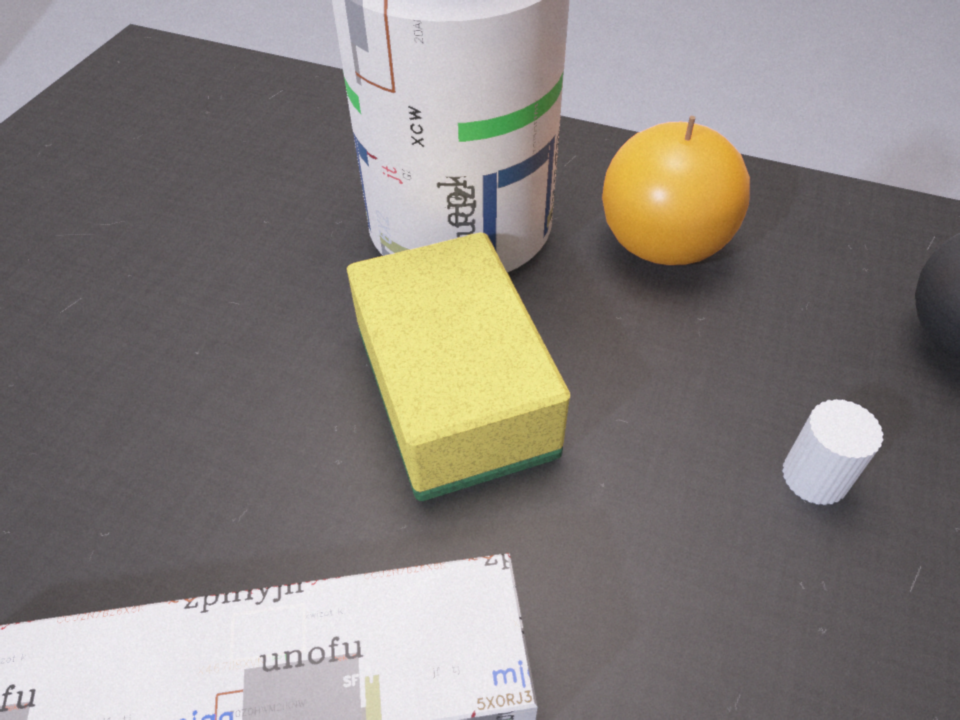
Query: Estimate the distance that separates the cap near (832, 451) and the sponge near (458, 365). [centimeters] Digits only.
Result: 12.7
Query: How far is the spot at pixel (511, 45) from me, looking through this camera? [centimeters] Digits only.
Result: 26.1
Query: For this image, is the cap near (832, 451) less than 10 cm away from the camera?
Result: no
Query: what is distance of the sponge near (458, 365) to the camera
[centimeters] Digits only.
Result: 26.9
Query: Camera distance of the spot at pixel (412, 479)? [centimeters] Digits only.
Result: 27.0
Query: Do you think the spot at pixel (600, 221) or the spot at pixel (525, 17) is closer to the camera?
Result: spot at pixel (525, 17)
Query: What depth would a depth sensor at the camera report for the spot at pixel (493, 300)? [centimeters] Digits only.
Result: 28.8
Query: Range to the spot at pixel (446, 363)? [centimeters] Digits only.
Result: 26.9
